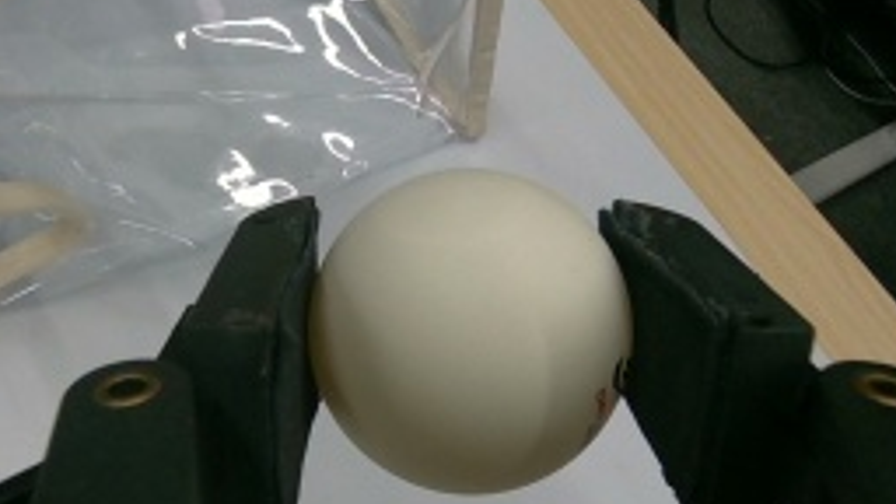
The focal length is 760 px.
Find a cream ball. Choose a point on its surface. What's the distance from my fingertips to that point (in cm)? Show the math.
Where the fingertips would meet: pixel (461, 260), depth ≈ 11.2 cm
Cream ball: pixel (467, 323), depth ≈ 8.1 cm
Forward = object depth − fingertip depth = 8.1 − 11.2 = -3.1 cm
Right of the fingertips ≈ -0.2 cm
Down from the fingertips ≈ 0.5 cm
Total distance = √(forward² + right² + down²) = √((-3.1)² + (-0.2)² + 0.5²) = 3.1 cm
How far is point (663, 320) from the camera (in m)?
0.083
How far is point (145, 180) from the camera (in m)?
0.307
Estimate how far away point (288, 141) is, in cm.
33.7
